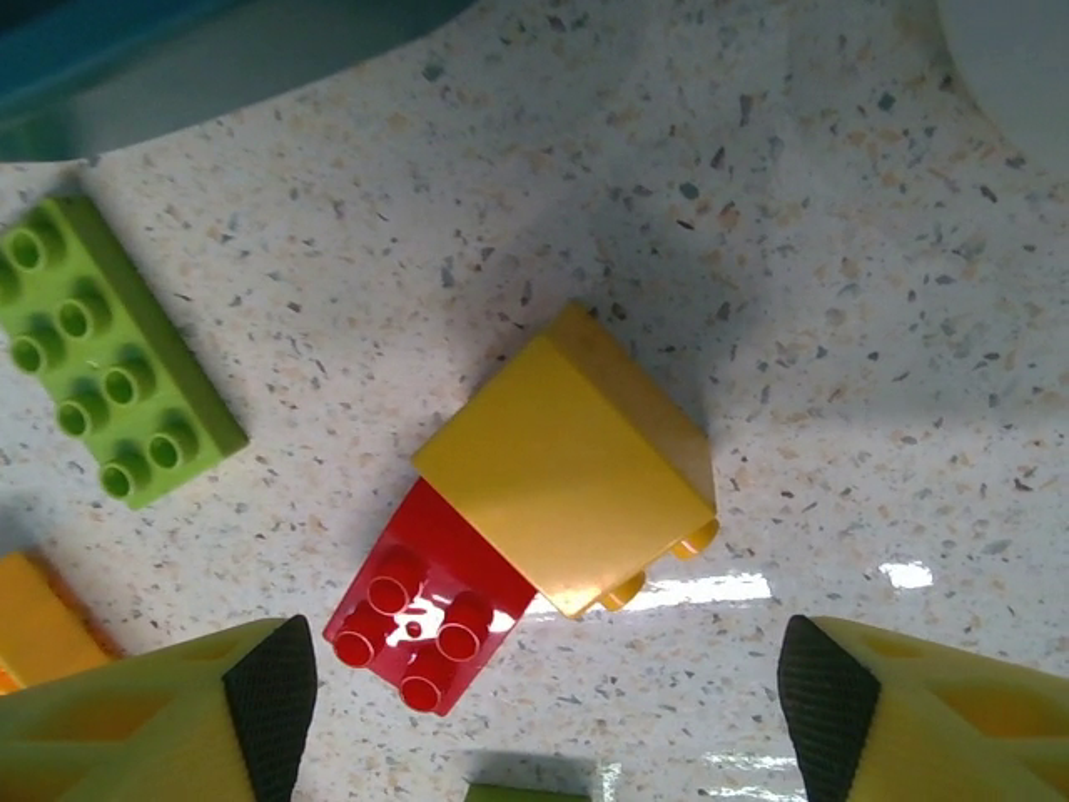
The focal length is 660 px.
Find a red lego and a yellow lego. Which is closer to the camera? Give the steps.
Red lego: at (431, 602), depth ≈ 12.8 cm
Yellow lego: at (570, 460), depth ≈ 10.0 cm
Comparison: 10.0 < 12.8
Answer: yellow lego
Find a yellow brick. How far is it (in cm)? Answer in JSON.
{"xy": [45, 644], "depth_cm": 16.3}
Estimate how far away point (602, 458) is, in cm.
9.9
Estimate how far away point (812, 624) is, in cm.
8.3
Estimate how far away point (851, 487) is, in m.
0.12
